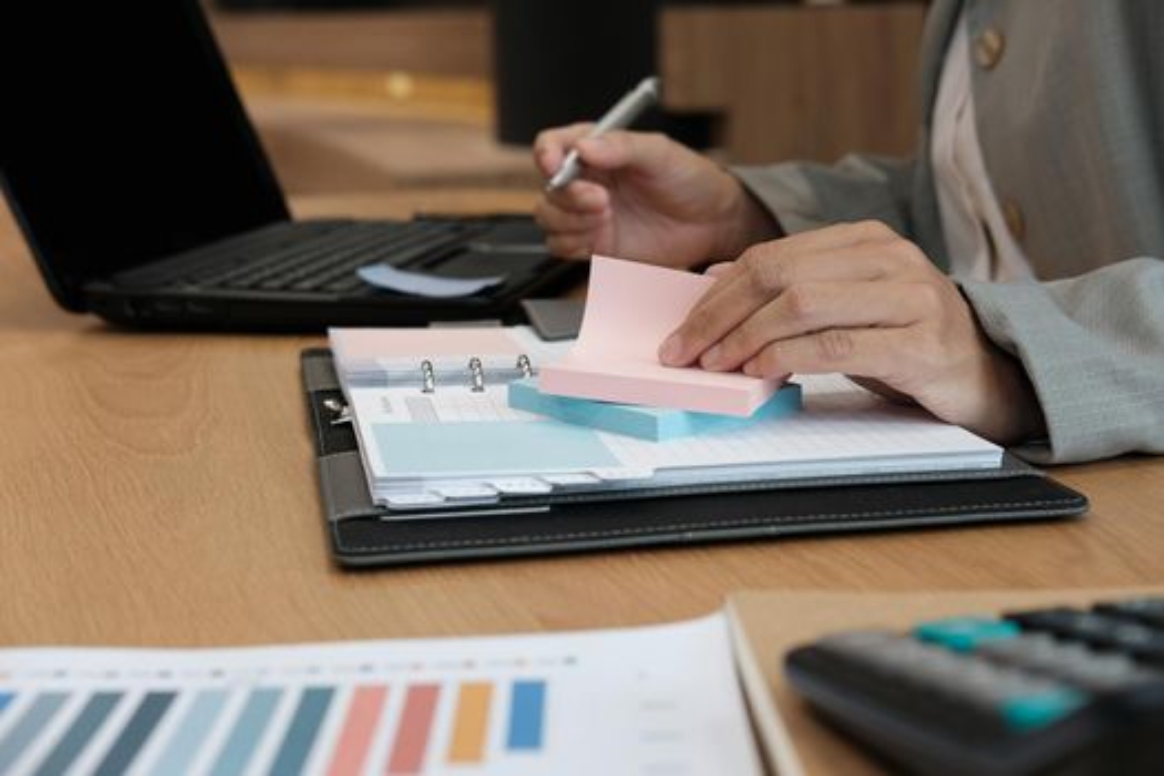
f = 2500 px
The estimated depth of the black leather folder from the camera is 741 mm.
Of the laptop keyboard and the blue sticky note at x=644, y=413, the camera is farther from the laptop keyboard.
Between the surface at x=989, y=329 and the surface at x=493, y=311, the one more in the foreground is the surface at x=989, y=329.
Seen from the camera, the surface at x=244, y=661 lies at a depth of 646 mm.
